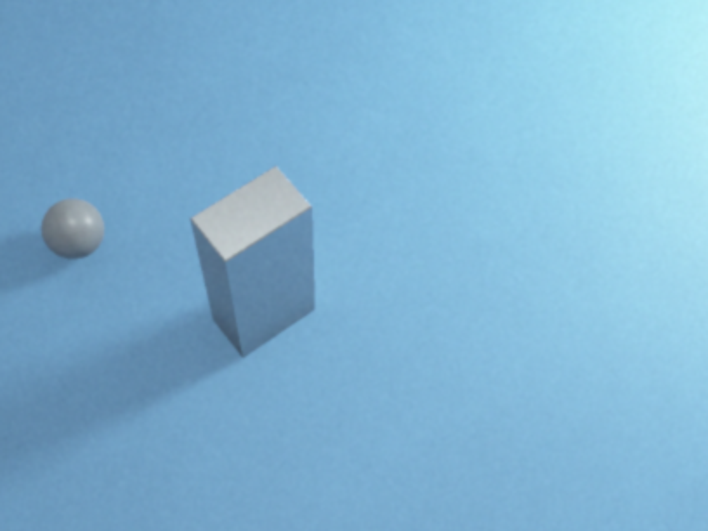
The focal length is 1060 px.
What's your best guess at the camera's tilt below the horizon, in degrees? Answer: 62°.
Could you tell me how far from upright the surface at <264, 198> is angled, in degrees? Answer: 90°.
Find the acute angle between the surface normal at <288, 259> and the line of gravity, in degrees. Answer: 90°.
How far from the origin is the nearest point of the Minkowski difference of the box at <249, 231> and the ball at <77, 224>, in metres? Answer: 0.09 meters.
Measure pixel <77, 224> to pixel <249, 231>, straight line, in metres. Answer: 0.16 meters.
